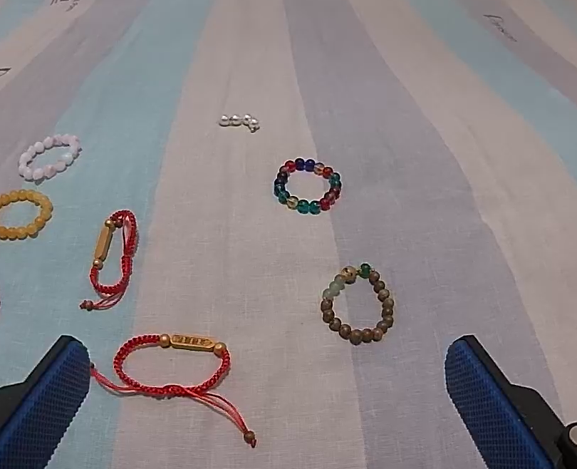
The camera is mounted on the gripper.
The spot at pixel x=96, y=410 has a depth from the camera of 23.8 centimetres.
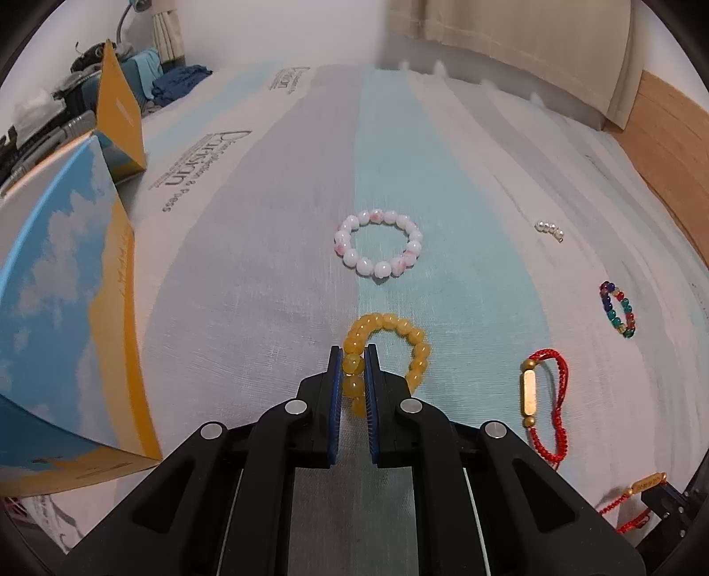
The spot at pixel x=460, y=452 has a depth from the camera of 6.2 centimetres.
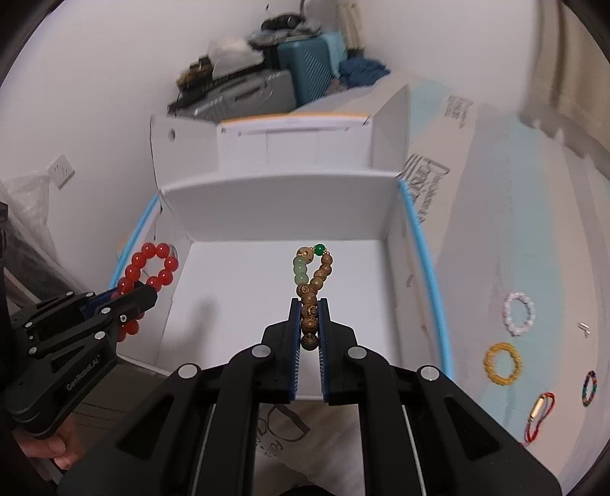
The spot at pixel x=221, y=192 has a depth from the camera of 29.1 centimetres.
